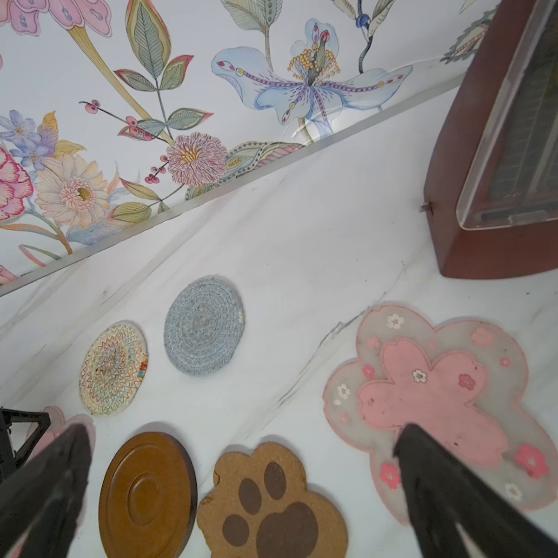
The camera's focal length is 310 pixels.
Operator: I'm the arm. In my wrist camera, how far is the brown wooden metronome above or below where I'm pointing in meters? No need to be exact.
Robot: 0.07 m up
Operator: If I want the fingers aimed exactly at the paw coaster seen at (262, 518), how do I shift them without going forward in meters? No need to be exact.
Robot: 0.02 m to the right and 0.20 m down
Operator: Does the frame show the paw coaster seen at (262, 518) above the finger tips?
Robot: no
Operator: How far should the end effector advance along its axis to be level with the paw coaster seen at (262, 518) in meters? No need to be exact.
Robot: about 0.08 m
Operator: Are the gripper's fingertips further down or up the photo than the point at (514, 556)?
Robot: up
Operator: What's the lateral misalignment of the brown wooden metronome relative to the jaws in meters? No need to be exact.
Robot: 0.17 m to the right
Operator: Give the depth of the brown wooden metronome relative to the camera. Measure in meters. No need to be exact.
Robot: about 0.17 m
